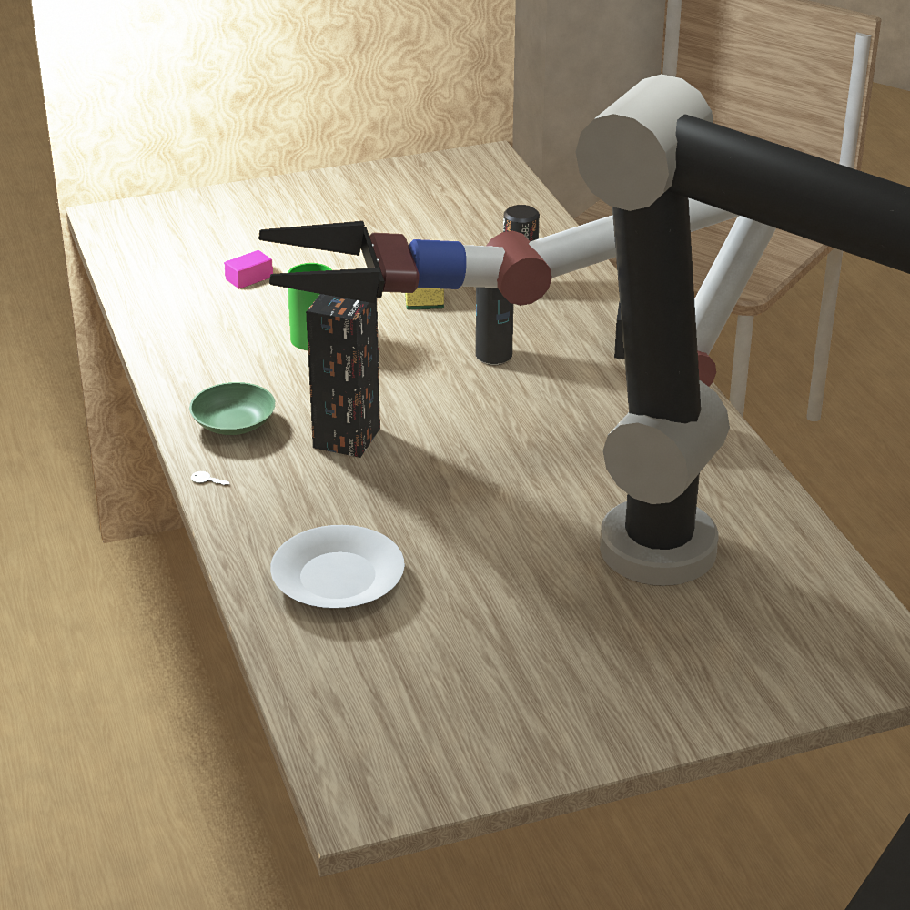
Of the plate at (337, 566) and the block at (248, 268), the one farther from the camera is the block.
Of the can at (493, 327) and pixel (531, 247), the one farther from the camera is the can at (493, 327).
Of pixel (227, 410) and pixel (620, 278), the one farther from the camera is pixel (227, 410).
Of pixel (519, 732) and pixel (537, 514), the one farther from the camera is pixel (537, 514).
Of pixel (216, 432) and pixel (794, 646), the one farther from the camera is pixel (216, 432).
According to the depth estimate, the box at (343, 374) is 2.44 metres from the camera.
